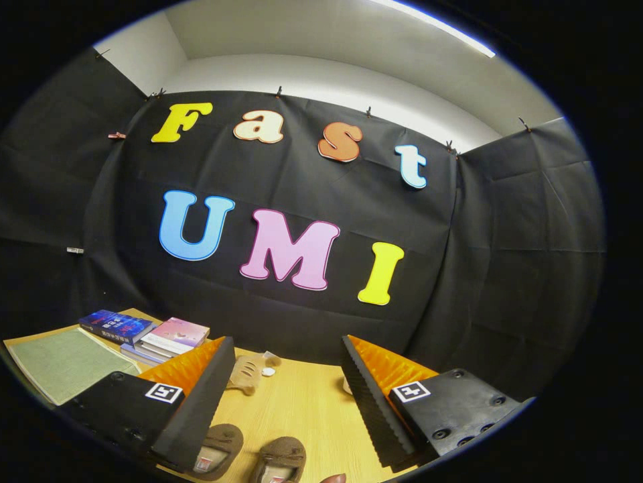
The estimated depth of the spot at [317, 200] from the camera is 34.9in.
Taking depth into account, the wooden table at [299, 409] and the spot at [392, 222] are 34.8in apart.
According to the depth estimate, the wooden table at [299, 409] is 16.5in from the camera.
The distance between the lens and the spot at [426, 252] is 38.5in.
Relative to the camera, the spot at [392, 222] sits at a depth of 37.3in.
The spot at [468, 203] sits 38.1in from the camera.
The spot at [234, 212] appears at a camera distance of 32.5in.
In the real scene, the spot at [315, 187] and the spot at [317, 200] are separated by 2.6in, point to point.
